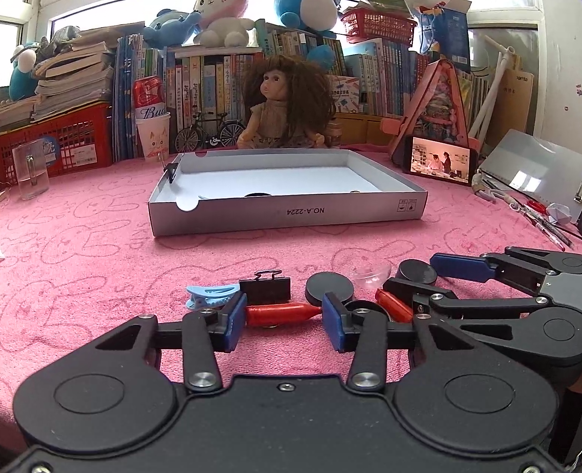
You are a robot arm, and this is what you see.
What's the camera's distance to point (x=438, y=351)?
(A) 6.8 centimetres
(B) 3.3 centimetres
(A) 6.8 centimetres
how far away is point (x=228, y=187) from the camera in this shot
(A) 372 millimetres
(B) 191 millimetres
(A) 372 millimetres
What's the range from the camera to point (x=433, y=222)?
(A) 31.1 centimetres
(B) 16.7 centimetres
(A) 31.1 centimetres
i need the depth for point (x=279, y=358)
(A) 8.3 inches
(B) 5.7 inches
(B) 5.7 inches
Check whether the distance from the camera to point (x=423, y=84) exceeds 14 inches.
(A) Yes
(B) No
(A) Yes
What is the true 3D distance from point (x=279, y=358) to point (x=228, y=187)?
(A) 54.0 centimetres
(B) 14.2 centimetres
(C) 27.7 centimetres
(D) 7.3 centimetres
(C) 27.7 centimetres
